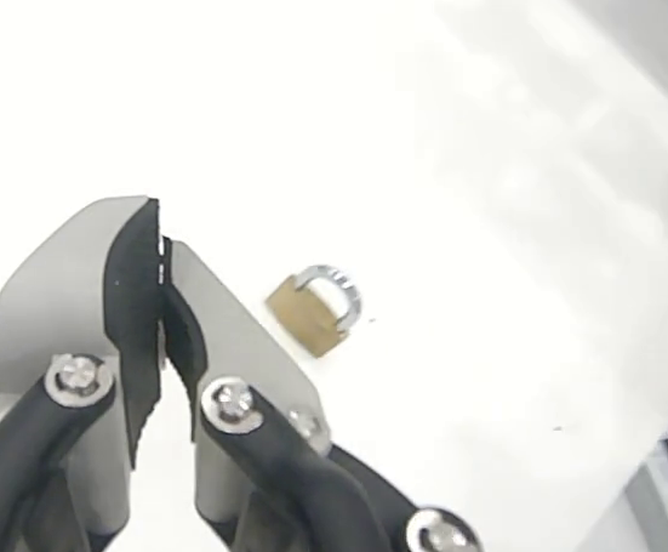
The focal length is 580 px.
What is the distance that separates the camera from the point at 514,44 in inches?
22.76

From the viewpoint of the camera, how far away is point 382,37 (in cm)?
50.3

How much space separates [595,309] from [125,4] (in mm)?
404

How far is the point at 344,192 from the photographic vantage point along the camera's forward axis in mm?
410

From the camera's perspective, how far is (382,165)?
0.44 metres

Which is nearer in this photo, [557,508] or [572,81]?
[557,508]

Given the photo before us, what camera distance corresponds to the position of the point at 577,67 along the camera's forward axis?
0.60 m

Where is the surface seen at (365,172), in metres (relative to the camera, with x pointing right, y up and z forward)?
(0.022, 0.073, 0.426)

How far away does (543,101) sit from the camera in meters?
0.56

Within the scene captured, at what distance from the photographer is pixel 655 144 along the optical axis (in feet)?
1.95

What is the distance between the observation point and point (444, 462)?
35.5 centimetres

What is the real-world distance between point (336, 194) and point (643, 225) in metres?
0.28

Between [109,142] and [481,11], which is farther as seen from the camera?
[481,11]

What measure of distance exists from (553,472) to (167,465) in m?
0.23

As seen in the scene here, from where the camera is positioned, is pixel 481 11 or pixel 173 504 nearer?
pixel 173 504

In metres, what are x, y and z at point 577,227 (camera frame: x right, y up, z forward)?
(0.182, 0.038, 0.496)

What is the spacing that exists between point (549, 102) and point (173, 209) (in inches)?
14.54

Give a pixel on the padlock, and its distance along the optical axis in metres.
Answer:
[317, 312], 0.314 metres
